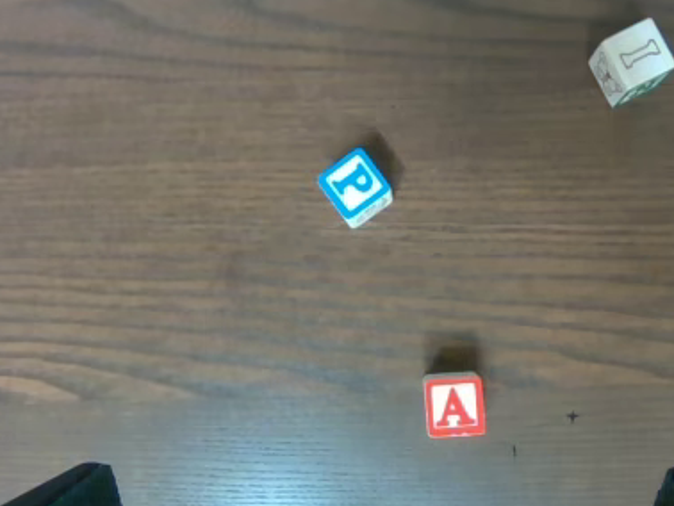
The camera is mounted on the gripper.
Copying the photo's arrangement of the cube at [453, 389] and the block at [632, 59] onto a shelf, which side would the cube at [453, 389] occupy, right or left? left
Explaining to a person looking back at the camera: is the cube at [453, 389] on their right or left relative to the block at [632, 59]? right
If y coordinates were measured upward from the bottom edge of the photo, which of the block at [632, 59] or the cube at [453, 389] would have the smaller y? the cube
